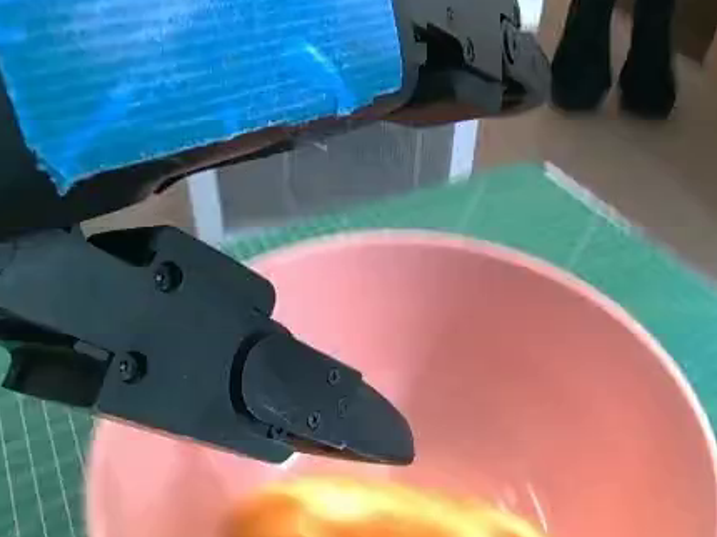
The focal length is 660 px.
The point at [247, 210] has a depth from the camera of 126cm.
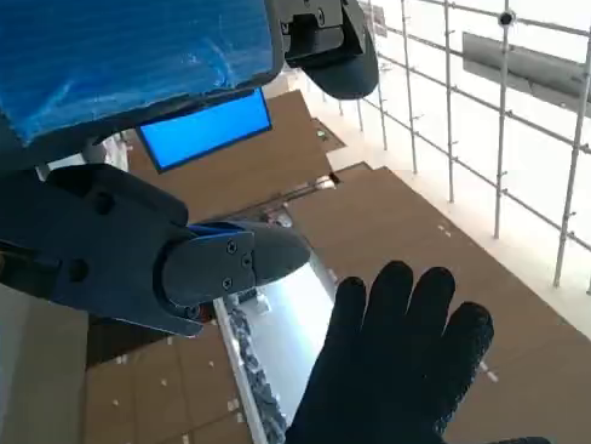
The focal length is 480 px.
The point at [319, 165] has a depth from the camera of 303cm.
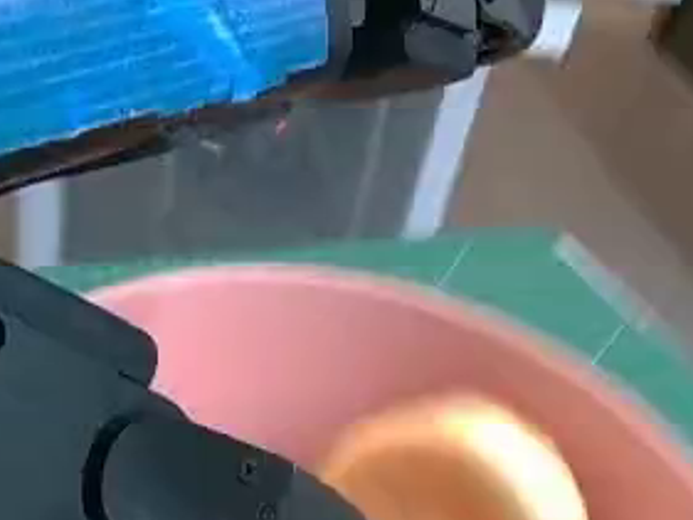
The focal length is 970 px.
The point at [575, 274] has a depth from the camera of 53cm.
